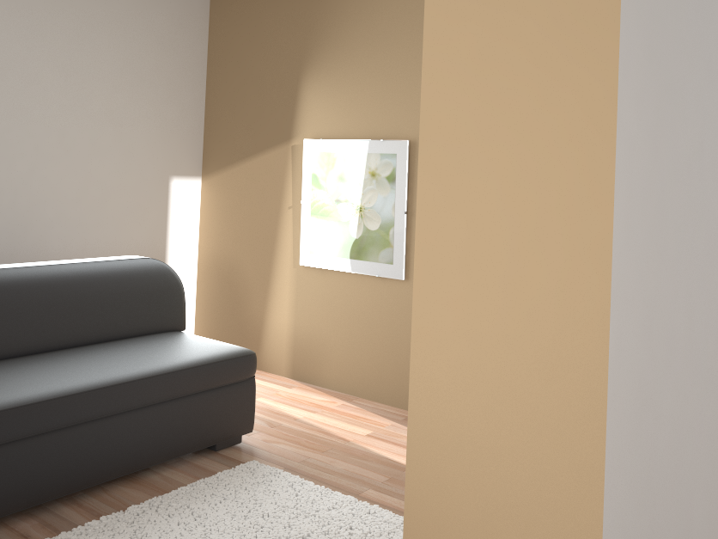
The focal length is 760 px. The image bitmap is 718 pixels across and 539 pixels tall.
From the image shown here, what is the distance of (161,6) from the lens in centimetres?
500

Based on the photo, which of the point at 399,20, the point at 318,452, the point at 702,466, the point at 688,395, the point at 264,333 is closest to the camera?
the point at 688,395

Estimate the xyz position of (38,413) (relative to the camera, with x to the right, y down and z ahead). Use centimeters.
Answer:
(-119, 53, 291)

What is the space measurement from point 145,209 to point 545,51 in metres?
4.62

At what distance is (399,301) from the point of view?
451 cm

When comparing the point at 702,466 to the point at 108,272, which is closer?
the point at 702,466

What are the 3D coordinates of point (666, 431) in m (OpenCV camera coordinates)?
(0.40, 0.21, 1.04)

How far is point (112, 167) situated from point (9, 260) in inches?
34.3

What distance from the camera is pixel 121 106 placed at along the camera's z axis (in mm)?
4873

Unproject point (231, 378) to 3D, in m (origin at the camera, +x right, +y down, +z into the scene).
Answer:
(-0.60, 0.51, 3.69)

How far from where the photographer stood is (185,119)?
5.31m

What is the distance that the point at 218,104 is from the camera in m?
5.34

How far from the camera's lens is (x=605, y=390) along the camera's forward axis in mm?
844

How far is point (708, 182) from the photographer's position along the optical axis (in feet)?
3.74

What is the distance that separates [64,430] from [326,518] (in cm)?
107

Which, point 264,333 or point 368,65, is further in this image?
point 264,333

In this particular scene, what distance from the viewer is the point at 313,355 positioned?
4.95 m

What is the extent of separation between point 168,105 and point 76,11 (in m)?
0.91

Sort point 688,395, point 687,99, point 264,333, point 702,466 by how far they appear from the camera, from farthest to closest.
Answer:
point 264,333, point 702,466, point 688,395, point 687,99

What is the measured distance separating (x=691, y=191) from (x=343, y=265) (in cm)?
370

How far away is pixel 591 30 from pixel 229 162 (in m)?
4.68

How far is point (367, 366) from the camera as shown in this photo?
469 centimetres

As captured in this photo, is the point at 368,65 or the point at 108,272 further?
the point at 368,65
